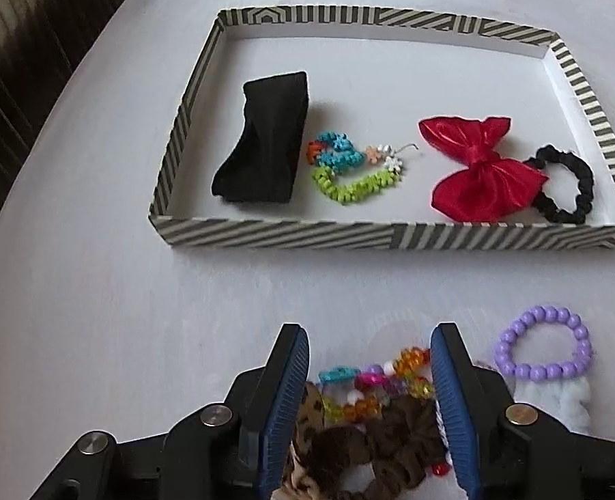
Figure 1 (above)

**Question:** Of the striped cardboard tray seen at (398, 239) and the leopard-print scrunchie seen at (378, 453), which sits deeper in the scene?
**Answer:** the striped cardboard tray

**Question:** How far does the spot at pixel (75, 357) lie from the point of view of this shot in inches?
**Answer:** 9.4 inches

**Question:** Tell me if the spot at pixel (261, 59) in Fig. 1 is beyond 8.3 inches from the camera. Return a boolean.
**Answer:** true

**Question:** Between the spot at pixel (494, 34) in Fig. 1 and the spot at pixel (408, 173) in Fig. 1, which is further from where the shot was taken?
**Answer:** the spot at pixel (494, 34) in Fig. 1

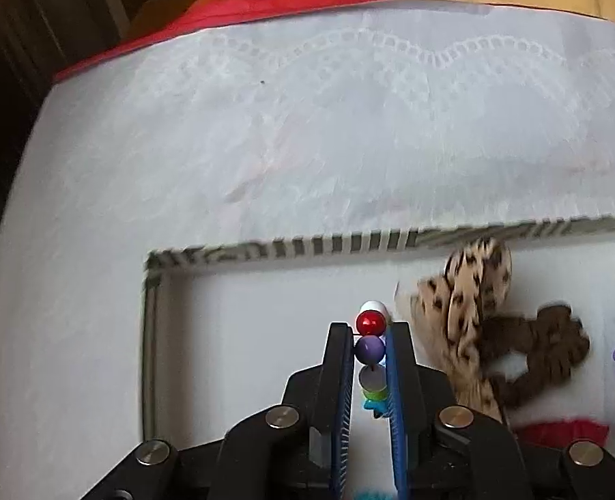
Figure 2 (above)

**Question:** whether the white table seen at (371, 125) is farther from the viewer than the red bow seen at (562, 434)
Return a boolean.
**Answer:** true

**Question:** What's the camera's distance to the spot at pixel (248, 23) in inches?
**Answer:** 10.4 inches

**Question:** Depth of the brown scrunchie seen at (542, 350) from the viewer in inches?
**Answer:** 7.8 inches

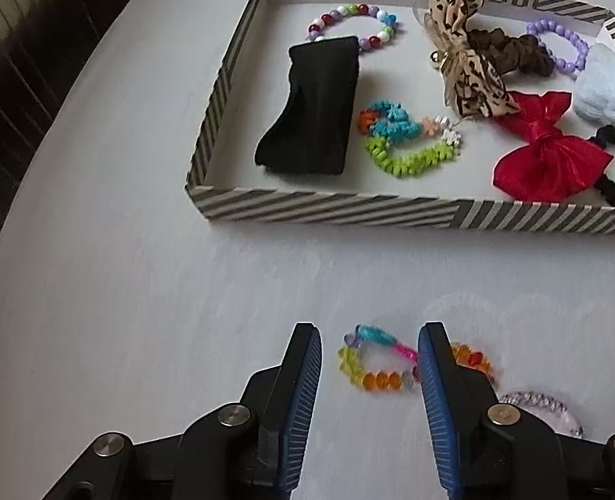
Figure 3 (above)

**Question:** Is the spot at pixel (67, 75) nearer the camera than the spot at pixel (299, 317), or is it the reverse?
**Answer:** the spot at pixel (299, 317)

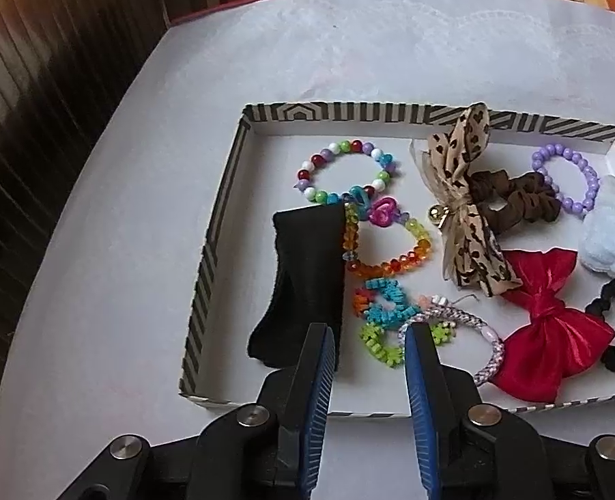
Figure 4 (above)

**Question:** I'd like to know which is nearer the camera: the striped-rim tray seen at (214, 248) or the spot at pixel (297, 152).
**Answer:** the striped-rim tray seen at (214, 248)

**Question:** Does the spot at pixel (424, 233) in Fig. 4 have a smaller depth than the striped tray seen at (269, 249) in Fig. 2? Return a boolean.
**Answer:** false

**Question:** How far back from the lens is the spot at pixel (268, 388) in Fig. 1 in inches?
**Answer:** 3.6 inches

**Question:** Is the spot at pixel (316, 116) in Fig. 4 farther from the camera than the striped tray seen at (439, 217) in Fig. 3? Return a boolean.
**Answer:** true

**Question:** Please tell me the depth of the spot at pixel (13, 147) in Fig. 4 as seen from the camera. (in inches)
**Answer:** 14.1 inches

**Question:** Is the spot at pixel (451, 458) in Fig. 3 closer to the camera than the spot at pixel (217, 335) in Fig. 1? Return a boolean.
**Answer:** true

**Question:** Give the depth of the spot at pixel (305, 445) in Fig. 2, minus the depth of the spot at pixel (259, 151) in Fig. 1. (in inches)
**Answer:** -7.2 inches

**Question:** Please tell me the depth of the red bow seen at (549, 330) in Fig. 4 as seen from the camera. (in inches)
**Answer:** 8.7 inches

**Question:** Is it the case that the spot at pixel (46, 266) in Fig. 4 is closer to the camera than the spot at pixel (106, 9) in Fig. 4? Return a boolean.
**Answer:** true

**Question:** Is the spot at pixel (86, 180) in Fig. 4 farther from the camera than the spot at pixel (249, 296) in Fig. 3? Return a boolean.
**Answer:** true

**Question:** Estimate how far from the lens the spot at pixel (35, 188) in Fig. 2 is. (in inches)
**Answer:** 10.9 inches

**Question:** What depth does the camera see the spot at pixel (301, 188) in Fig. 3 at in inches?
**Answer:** 9.9 inches

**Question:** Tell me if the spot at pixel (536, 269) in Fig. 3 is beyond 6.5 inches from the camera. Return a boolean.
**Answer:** true

